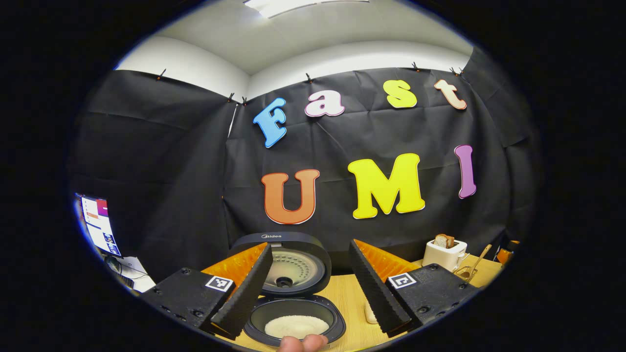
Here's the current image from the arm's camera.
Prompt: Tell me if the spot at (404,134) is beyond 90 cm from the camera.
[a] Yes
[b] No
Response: b

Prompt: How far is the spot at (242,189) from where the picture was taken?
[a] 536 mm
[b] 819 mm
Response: b

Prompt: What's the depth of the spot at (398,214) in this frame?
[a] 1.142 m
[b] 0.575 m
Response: b

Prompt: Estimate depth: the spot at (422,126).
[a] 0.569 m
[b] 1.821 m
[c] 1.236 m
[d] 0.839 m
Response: a

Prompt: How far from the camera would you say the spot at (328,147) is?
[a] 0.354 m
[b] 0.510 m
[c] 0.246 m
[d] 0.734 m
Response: d

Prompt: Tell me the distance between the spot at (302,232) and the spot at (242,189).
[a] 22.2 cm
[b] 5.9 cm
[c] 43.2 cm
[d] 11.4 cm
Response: c

